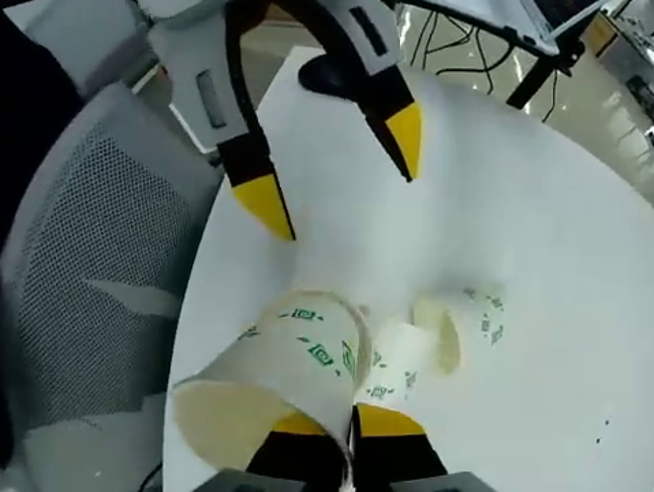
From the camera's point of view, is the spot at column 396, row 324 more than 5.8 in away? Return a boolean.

True

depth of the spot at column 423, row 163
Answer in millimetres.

312 mm.

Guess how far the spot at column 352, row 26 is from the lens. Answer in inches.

4.1 in.

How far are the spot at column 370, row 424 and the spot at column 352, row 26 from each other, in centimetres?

16.4 cm.

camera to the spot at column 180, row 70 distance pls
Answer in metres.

0.092 m.

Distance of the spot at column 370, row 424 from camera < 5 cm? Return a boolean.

False

